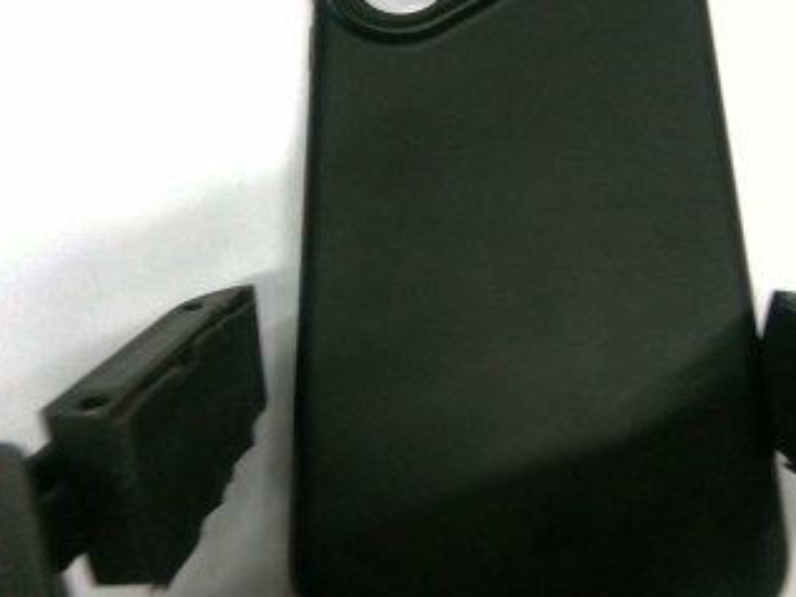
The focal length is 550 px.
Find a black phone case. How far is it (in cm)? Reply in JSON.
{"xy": [533, 440], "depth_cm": 8.2}
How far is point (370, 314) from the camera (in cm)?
9.7
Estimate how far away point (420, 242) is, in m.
0.099
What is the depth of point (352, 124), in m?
0.104
